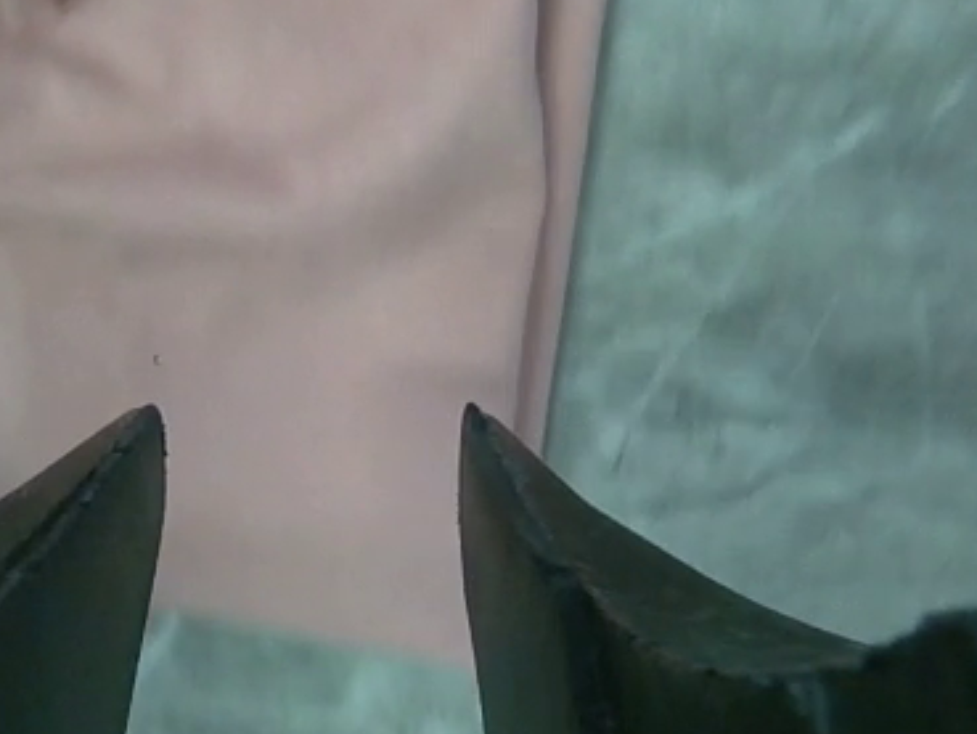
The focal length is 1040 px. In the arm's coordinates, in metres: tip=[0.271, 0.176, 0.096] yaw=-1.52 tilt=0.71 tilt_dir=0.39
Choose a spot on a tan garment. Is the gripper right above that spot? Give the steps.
Tan garment: pixel (173, 67)
Where the gripper would land: (432, 312)
Gap right in the picture ≈ -0.052 m
Gap up in the picture ≈ 0.053 m
Picture right, in the arm's axes = (cos(yaw), sin(yaw)) = (cos(-1.52), sin(-1.52)) = (0.051, -0.999)
Picture up, in the arm's axes = (-sin(yaw), cos(yaw)) = (0.999, 0.051)
Move = gap right · picture right + gap up · picture up = -0.052 · (0.051, -0.999) + 0.053 · (0.999, 0.051) = (0.050, 0.055) m
Target = tip + move = (0.271, 0.176) + (0.050, 0.055) = (0.321, 0.231) m
Distance to move = √(0.050² + 0.055²) = 0.074 m
Lined up (within 0.02 m)? 0.074 ≥ 0.02, so no
